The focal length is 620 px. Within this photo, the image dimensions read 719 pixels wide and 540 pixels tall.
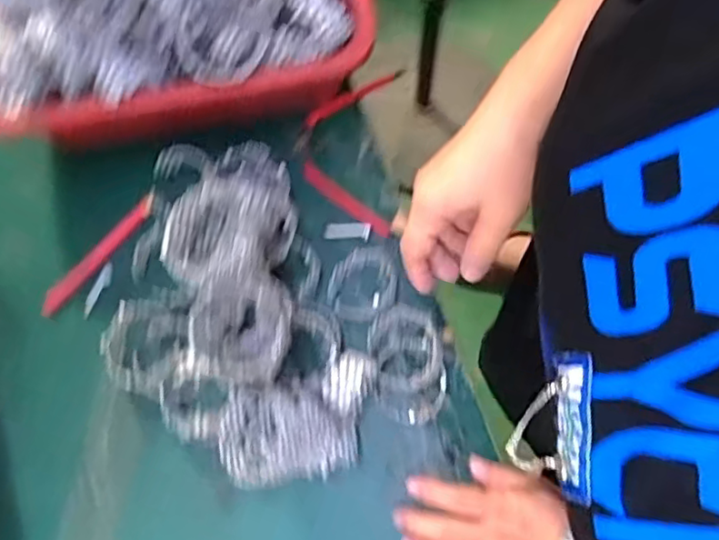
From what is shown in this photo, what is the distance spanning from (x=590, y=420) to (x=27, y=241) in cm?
56.4

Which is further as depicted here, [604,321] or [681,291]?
[604,321]

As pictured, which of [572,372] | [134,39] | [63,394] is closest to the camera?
[572,372]

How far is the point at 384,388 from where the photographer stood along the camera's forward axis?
19.48 inches

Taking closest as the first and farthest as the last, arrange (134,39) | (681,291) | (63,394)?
1. (681,291)
2. (134,39)
3. (63,394)

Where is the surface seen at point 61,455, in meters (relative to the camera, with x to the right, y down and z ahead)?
(-0.269, 0.167, 0.557)

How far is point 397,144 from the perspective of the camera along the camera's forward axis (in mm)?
1296

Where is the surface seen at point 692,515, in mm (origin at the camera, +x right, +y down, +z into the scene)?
(98, 72, 179)

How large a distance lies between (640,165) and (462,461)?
34.7 cm

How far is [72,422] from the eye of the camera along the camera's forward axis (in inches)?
22.85

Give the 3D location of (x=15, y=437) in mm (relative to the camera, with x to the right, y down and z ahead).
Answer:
(-303, 148, 546)

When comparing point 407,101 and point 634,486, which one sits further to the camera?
point 407,101

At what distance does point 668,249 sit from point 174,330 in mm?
416

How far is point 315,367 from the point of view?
1.564ft

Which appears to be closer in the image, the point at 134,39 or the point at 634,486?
the point at 634,486

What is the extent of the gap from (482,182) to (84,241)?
16.80 inches

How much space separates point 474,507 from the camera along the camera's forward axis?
458mm

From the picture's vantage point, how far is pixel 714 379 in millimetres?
175

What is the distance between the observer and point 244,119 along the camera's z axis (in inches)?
22.84

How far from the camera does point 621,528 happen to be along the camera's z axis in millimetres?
202

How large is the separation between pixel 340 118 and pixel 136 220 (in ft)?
0.682

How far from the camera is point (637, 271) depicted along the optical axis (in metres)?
0.203

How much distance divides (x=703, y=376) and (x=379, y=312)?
350 millimetres
